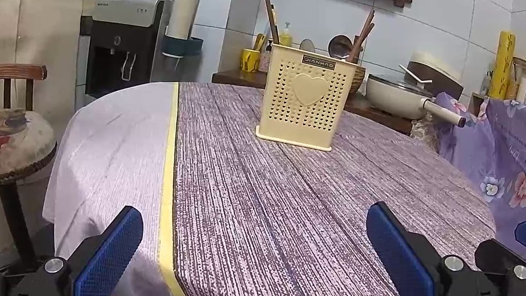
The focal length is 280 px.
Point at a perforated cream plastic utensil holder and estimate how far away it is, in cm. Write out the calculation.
Pixel: (308, 87)
Edge pixels: (265, 90), (343, 106)
Apparent size = √((343 - 265)² + (106 - 90)²) = 80 px
Real size ≈ 13.2 cm
Depth = focal length × real size / apparent size = 280 × 13.2 / 80 = 46.2 cm
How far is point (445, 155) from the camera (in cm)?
82.4
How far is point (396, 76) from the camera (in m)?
1.31
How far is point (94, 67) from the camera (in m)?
0.96
